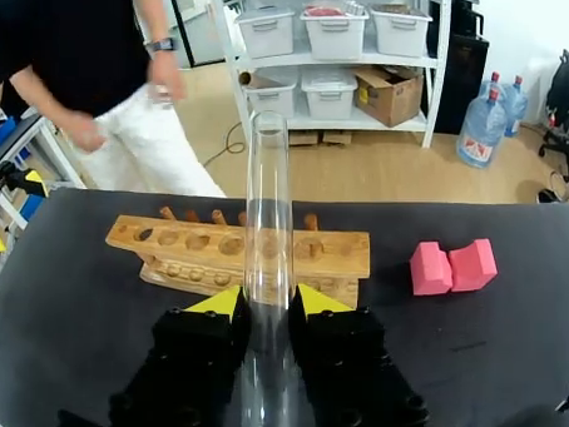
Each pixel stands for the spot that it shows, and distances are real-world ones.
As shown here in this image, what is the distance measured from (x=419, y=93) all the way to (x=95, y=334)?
1.69m

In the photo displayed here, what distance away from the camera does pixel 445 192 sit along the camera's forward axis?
124.1 centimetres

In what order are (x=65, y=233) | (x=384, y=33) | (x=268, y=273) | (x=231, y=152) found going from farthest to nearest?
(x=231, y=152) > (x=384, y=33) > (x=65, y=233) > (x=268, y=273)

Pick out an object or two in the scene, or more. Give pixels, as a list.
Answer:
- wooden rack (237, 254)
- clear glass test tube (266, 188)

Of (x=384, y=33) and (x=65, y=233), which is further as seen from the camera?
(x=384, y=33)

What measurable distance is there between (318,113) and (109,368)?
149.7cm

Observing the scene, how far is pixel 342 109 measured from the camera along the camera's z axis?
4.588 ft

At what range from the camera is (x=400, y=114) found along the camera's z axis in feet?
4.38

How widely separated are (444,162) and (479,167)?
0.25 meters

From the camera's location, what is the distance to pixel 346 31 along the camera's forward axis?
3.089 ft

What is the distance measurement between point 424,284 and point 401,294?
0.03 metres

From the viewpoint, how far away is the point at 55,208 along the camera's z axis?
0.39 meters

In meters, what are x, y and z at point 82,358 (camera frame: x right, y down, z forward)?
(-0.240, 0.183, 0.213)

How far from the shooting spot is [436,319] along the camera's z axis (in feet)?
0.71

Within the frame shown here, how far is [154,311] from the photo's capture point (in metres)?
0.26

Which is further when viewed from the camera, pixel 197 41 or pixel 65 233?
pixel 197 41

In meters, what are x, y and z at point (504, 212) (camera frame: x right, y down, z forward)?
(0.307, 0.006, 0.276)

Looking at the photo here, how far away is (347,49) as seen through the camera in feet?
3.37
